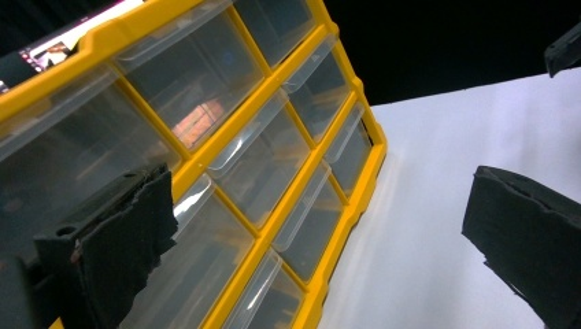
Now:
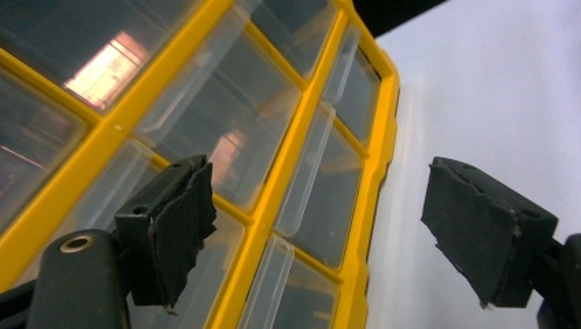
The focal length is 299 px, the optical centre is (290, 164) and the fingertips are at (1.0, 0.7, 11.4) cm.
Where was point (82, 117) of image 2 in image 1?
[181, 154]
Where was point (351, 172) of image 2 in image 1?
[333, 213]
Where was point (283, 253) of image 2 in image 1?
[274, 263]
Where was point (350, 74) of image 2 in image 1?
[348, 141]
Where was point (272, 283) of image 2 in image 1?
[261, 282]
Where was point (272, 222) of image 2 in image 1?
[271, 239]
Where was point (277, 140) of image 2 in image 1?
[287, 182]
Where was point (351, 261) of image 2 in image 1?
[317, 278]
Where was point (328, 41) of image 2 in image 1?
[337, 116]
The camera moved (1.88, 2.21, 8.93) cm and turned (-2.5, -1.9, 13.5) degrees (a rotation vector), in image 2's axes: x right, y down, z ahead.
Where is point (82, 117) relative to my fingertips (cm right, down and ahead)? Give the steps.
Match in image 1: (181, 154)
Lens distortion: small
Without the rotation = (181, 154) rotated by (2.5, 1.9, -13.5) degrees = (191, 166)
Shift in x = 191 - 82 = 109 px
Pixels from centre = 191 - 290 = -99 px
Depth = (focal length * move right - pixels from centre * move ahead) / shift = (299 * 1.88 - (-99) * 8.93) / 109 = (562.12 - (-884.07)) / 109 = 1446.19 / 109 = 13.3 cm
Right of the camera = (x - centre x) * depth / focal length = (82 - 290) * 13.3 / 299 = -9.3 cm
Down from the camera = (y - centre y) * depth / focal length = (117 - 164) * 13.3 / 299 = -2.1 cm
Offset = (right, down, depth) - fingertips = (-9.3, -2.1, 13.3) - (1.0, 0.7, 11.4) = (-10.3, -2.8, 1.9) cm
Is that point where the fingertips would close? no
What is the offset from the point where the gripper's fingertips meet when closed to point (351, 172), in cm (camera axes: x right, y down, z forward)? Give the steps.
Match in image 1: (333, 213)
Lens distortion: small
Without the rotation = (333, 213) rotated by (2.5, 1.9, -13.5) degrees = (352, 188)
Shift in y = 188 - 172 = 16 px
Pixels from centre = 188 - 164 = 24 px
Depth = (focal length * move down - pixels from centre * move ahead) / shift = (299 * 2.21 - 24 * 8.93) / 16 = (660.79 - 214.32) / 16 = 446.47 / 16 = 27.9 cm
Right of the camera = (x - centre x) * depth / focal length = (351 - 290) * 27.9 / 299 = 5.7 cm
Down from the camera = (y - centre y) * depth / focal length = (172 - 164) * 27.9 / 299 = 0.7 cm
Offset = (right, down, depth) - fingertips = (5.7, 0.7, 27.9) - (1.0, 0.7, 11.4) = (4.7, 0.0, 16.5) cm
Is that point where the fingertips would close? no
